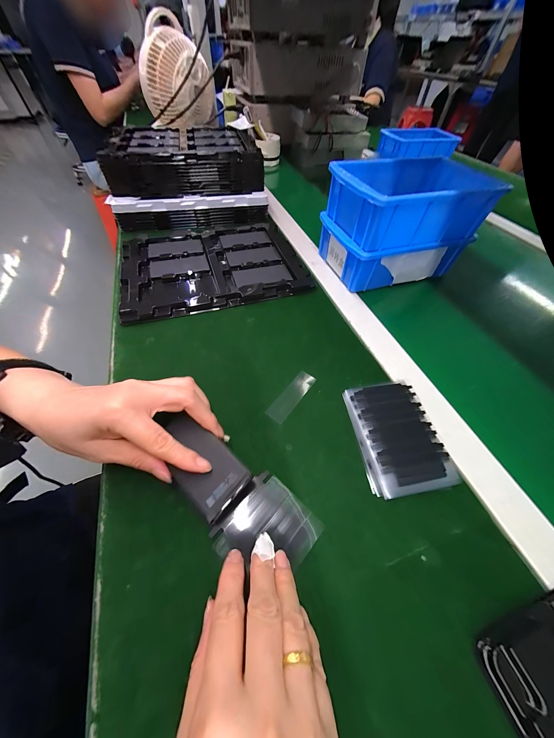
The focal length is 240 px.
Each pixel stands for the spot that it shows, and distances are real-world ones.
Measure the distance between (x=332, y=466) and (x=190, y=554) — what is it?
13.3 centimetres

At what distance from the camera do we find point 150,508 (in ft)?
0.63

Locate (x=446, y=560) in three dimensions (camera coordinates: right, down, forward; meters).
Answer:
(0.127, 0.143, 0.180)

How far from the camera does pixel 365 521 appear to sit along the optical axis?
195 mm

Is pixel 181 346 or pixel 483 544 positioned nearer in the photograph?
pixel 483 544

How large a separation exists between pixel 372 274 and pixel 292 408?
23.3 cm

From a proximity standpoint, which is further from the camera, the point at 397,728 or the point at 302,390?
the point at 302,390

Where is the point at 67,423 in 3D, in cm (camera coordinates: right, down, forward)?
(-15.2, 4.0, 17.5)

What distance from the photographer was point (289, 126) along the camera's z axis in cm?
73.8

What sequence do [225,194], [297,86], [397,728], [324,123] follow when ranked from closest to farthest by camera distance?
1. [397,728]
2. [225,194]
3. [324,123]
4. [297,86]

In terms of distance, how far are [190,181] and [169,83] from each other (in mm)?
598

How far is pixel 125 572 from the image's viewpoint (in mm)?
171

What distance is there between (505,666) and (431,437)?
0.14 metres

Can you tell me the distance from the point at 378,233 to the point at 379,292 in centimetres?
10.5

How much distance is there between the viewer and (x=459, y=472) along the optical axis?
0.695ft

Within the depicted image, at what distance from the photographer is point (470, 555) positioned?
0.18 metres

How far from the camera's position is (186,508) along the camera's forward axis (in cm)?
19.3

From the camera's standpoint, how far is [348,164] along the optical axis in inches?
13.28

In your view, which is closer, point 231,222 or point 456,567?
point 456,567

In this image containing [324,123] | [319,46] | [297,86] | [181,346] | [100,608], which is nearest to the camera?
[100,608]

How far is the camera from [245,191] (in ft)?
1.53

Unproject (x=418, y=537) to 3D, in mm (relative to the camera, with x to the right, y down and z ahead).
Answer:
(111, 133, 189)

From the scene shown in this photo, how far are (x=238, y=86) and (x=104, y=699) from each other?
126.0 centimetres
